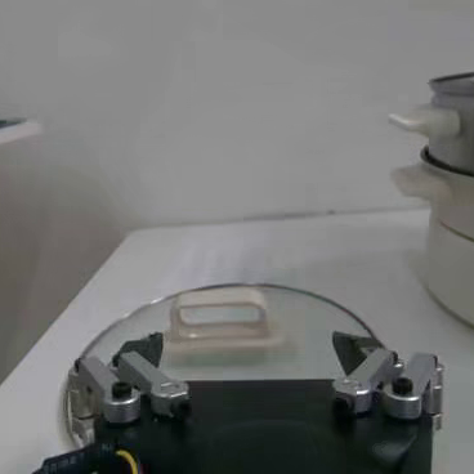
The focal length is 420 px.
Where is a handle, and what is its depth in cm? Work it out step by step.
Pixel: (430, 120)
Endpoints: (393, 113), (460, 128)
Apparent size = √((460 − 393)² + (128 − 113)²) = 69 px
Actual size ≈ 6.5 cm
Distance = focal length × actual size ÷ apparent size = 420 × 6.5 ÷ 69 = 39.6 cm
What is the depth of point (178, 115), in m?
0.706
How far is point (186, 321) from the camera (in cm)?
40.9
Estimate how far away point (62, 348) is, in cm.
44.0
